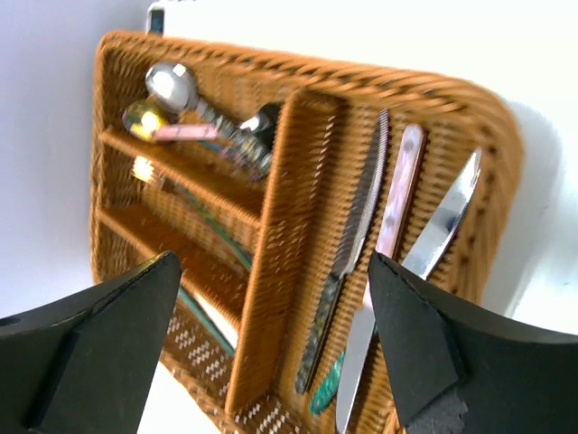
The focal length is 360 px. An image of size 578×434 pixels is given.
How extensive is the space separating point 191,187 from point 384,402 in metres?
0.215

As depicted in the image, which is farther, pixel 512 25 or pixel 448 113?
pixel 512 25

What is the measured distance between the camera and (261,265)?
0.244 m

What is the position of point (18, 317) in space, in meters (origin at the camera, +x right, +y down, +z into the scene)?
(-0.062, 0.022, 0.080)

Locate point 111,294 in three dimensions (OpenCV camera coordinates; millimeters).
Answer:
(-49, 20, 96)

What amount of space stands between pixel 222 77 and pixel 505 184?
25.7 cm

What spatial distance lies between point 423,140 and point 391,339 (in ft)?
0.415

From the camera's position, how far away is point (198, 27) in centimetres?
34.1

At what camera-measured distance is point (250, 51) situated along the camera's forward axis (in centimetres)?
22.7

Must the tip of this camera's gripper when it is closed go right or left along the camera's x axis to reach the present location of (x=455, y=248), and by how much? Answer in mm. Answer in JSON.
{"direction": "right", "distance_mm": 81}

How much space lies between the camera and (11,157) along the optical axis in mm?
359

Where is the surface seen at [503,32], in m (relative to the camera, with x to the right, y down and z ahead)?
(0.112, -0.100, 0.183)

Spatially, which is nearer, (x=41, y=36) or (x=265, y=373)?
(x=265, y=373)

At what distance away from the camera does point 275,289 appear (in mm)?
269

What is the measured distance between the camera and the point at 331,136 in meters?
0.247

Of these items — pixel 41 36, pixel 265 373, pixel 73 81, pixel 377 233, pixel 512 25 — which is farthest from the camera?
pixel 73 81

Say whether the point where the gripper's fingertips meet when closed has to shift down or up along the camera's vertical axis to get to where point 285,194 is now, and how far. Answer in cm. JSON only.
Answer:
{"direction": "up", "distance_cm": 3.5}

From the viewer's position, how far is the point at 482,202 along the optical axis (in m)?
0.148

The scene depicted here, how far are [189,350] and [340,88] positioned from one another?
0.291 m

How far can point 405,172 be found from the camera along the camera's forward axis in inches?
8.22

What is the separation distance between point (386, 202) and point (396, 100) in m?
0.079

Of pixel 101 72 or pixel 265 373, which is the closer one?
pixel 265 373

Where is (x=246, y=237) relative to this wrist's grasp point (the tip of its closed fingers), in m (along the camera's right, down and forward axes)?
(-0.033, -0.003, 0.177)

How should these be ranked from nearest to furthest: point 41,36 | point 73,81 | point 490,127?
point 490,127 → point 41,36 → point 73,81

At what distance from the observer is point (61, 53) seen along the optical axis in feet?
1.175

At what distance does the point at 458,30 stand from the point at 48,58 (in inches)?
14.79

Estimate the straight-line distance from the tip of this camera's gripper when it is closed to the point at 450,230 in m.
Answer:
0.097
